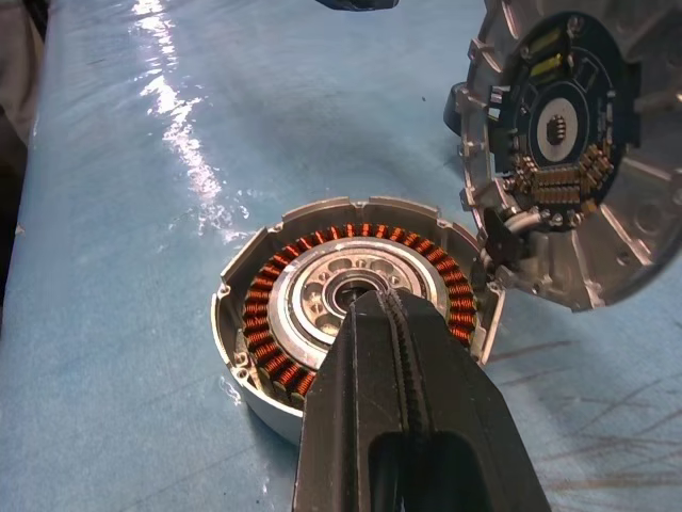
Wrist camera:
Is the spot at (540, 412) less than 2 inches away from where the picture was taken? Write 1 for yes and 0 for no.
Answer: 0
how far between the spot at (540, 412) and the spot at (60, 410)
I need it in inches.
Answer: 6.8 inches.
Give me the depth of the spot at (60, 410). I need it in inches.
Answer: 6.2 inches.
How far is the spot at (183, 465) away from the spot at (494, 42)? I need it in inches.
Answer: 6.7 inches.
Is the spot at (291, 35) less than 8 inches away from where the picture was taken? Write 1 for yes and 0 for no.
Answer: 0
